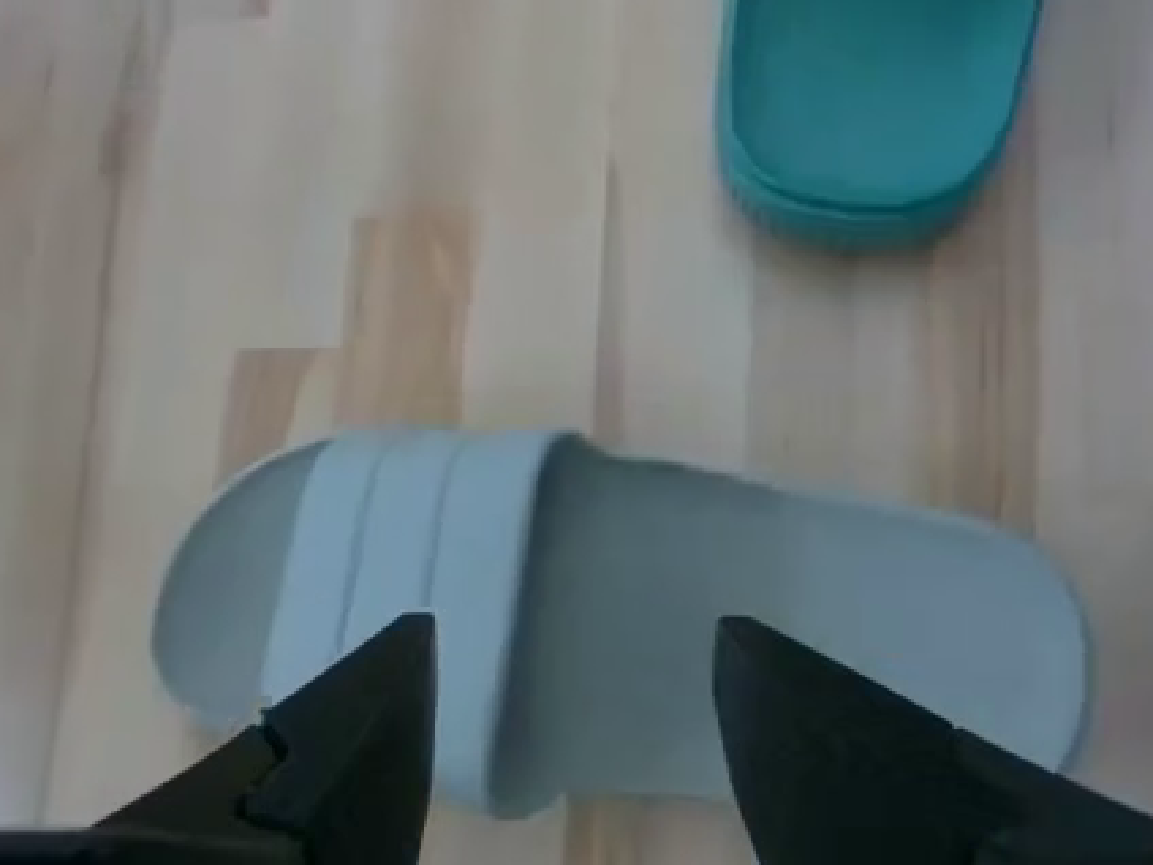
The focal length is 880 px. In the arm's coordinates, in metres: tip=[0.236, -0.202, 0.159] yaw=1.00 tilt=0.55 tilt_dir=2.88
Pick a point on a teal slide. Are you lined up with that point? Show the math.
Teal slide: at (577, 553)
Spot straight below the gripper: (625, 650)
Offset right in the picture ≈ -0.012 m
Offset up in the picture ≈ 0.027 m
Picture right, in the arm's axes = (cos(yaw), sin(yaw)) = (cos(1.00), sin(1.00)) = (0.540, 0.841)
Picture up, in the arm's axes = (-sin(yaw), cos(yaw)) = (-0.841, 0.540)
Move = offset right × picture right + offset up × picture up = -0.012 × (0.540, 0.841) + 0.027 × (-0.841, 0.540) = (-0.029, 0.004) m
Target = tip + move = (0.236, -0.202) + (-0.029, 0.004) = (0.207, -0.198) m
Length of the move = √((-0.029)² + 0.004²) = 0.029 m
Lined up (within 0.02 m)? 0.029 ≥ 0.02, so no
